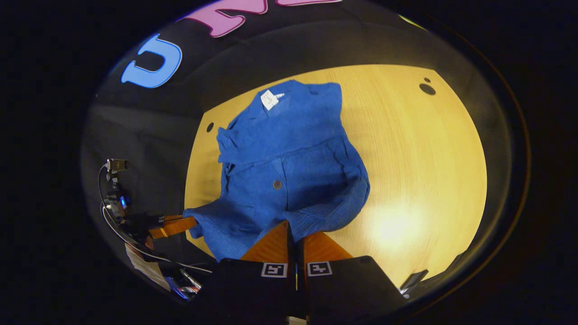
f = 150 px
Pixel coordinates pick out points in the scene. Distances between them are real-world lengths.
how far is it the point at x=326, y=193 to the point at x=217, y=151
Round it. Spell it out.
Forty-five centimetres.

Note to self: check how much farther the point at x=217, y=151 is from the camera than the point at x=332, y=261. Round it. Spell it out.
Forty-five centimetres.

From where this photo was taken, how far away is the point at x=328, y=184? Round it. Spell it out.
Twenty-nine centimetres.

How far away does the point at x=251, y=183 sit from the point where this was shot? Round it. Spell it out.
Thirty-seven centimetres.

